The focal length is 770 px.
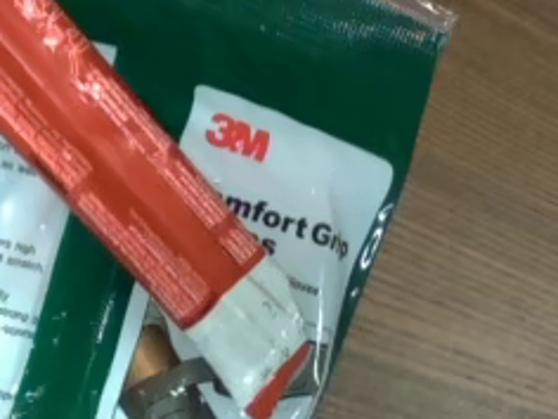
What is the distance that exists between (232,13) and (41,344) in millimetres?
91

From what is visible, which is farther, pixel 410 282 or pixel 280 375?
pixel 410 282

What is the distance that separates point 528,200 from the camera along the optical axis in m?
0.243

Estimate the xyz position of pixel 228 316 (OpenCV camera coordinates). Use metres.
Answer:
(-0.012, 0.024, 0.174)

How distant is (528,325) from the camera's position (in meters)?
0.246

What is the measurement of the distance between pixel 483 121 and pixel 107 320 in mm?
127

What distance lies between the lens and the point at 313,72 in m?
0.200

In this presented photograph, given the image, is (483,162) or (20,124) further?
(483,162)

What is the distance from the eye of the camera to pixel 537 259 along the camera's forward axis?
0.806 ft

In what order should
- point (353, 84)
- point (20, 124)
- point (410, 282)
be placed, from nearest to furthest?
point (20, 124)
point (353, 84)
point (410, 282)

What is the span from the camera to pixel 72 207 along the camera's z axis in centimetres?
16.5

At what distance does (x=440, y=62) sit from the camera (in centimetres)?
22.9

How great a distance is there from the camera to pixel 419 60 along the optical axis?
217 millimetres

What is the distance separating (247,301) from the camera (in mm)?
176

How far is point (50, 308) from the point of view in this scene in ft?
0.568

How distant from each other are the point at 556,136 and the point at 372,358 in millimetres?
91

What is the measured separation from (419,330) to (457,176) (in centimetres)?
4.7

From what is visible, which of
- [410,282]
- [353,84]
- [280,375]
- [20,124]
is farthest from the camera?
[410,282]

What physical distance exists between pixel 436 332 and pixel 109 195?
0.375 feet

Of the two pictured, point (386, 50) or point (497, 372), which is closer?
point (386, 50)

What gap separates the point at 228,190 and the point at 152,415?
58 millimetres

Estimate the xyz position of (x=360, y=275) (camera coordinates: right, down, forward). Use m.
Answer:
(0.022, 0.018, 0.211)

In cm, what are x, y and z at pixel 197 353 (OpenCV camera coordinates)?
(-2.0, 3.6, 18.6)
